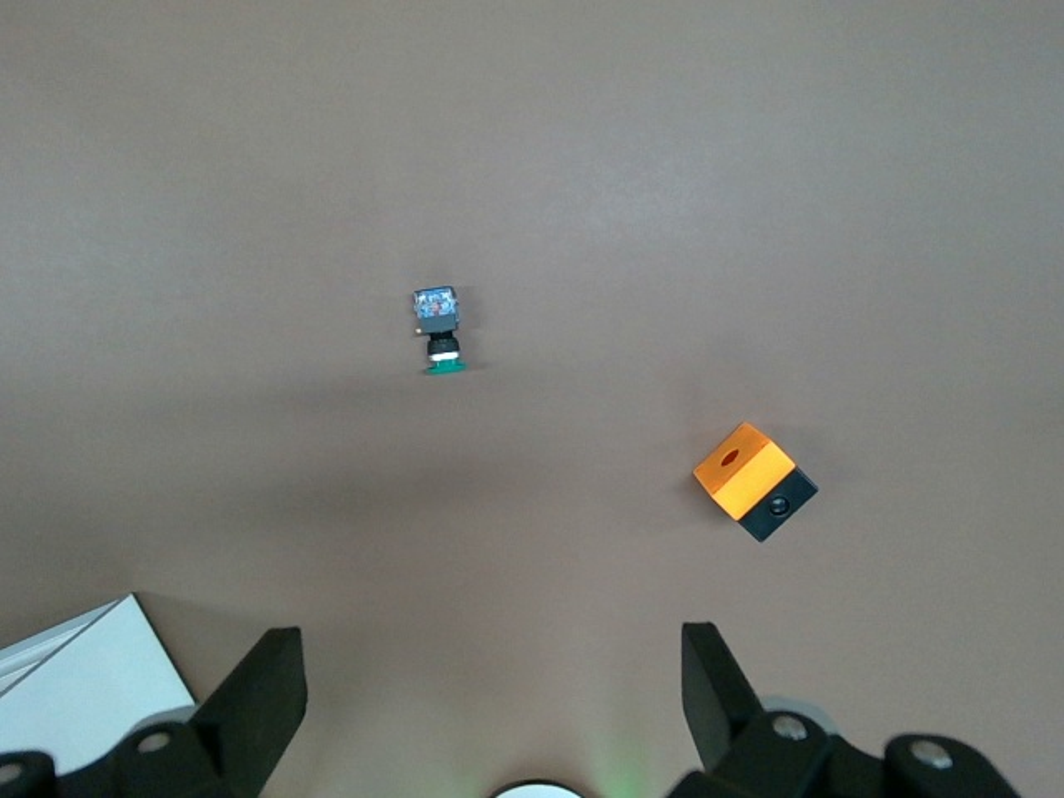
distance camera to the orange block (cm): 56.0
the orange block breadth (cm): 7.0
